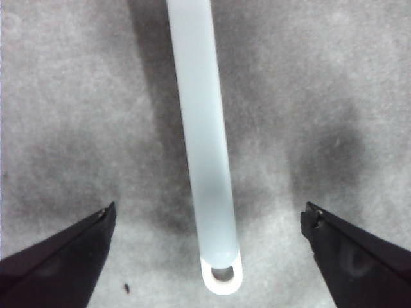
<question>To aim at the handle seen at x=202, y=128, where should the TCP go, across and up or down in meters? Roughly is fine.</question>
<answer>0.00 m left; 0.04 m up</answer>
